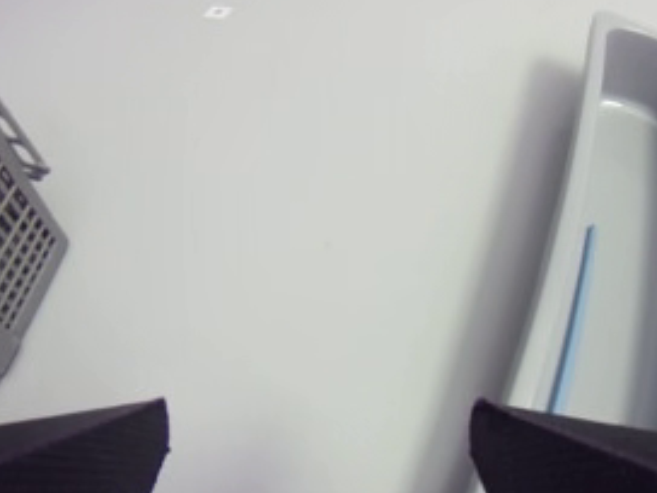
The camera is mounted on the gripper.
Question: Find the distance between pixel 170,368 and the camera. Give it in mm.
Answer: 236 millimetres

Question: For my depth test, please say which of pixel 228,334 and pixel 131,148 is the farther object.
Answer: pixel 131,148

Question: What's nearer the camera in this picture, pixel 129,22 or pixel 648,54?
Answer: pixel 648,54

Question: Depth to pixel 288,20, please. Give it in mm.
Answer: 376 millimetres

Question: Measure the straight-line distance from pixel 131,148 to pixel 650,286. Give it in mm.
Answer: 302 millimetres

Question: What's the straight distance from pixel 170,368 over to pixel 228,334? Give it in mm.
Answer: 31 millimetres

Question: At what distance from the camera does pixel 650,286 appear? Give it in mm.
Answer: 250 millimetres

